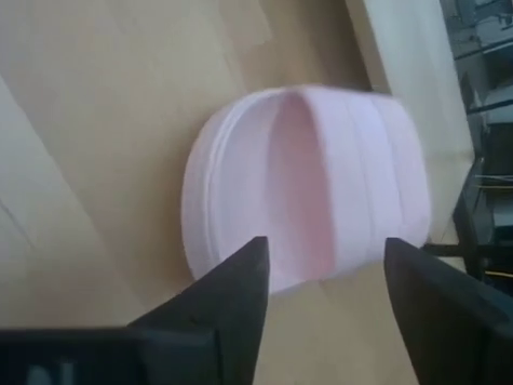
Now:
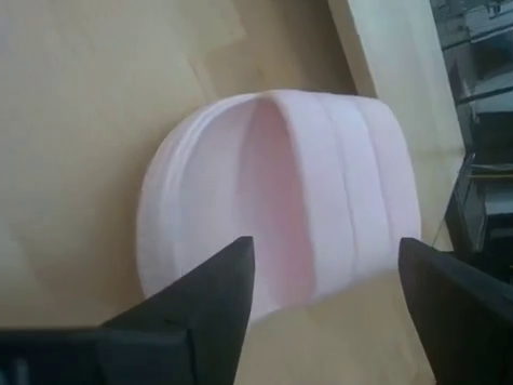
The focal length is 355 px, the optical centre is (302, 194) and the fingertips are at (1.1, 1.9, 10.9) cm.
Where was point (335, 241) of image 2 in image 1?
[354, 226]
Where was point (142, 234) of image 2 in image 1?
[185, 217]
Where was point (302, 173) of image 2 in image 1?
[327, 162]
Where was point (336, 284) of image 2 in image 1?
[352, 266]
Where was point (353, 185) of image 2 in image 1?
[371, 176]
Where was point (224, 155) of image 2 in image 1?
[255, 146]
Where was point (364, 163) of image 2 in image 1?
[381, 156]
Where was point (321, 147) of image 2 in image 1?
[343, 139]
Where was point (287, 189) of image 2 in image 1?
[312, 177]
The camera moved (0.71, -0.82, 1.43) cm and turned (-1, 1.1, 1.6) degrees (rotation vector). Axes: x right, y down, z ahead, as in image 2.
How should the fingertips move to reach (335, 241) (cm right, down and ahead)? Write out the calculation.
Match in image 1: (354, 226)
Lens distortion: small
Corrected for the turn = (354, 226) rotated by (1, -1.1, -1.6) degrees = (348, 218)
Parallax in y = 218 − 241 = -23 px
Pixels from centre = 218 − 194 = 24 px
Depth = (focal length × move down − pixels from centre × move ahead) ÷ parallax = (355 × (-0.82) − 24 × 1.43) ÷ (-23) = (-291.1 − 34.32) ÷ (-23) = -325.42 ÷ (-23) = 14.1 cm
Right of the camera = (x − centre x) × depth ÷ focal length = (335 − 302) × 14.1 ÷ 355 = 1.3 cm
Down from the camera = (y − centre y) × depth ÷ focal length = (241 − 194) × 14.1 ÷ 355 = 1.9 cm
From the fingertips = (right, down, depth) − fingertips = (1.3, 1.9, 14.1) − (1.1, 1.9, 10.9) = (0.2, 0.0, 3.2) cm
Between the fingers? no
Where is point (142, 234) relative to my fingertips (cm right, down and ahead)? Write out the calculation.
Match in image 1: (185, 217)
Lens distortion: small
Corrected for the turn = (185, 217) rotated by (1, -1.1, -1.6) degrees = (178, 214)
Parallax in x = 178 − 142 = 36 px
Pixels from centre = 178 − 302 = -124 px
Depth = (focal length × move right − pixels from centre × move ahead) ÷ parallax = (355 × 0.71 − (-124) × 1.43) ÷ 36 = (252.05 − (-177.32)) ÷ 36 = 429.37 ÷ 36 = 11.9 cm
Right of the camera = (x − centre x) × depth ÷ focal length = (142 − 302) × 11.9 ÷ 355 = -5.4 cm
Down from the camera = (y − centre y) × depth ÷ focal length = (234 − 194) × 11.9 ÷ 355 = 1.3 cm
From the fingertips = (right, down, depth) − fingertips = (-5.4, 1.3, 11.9) − (1.1, 1.9, 10.9) = (-6.5, -0.6, 1.0) cm
Between the fingers? no
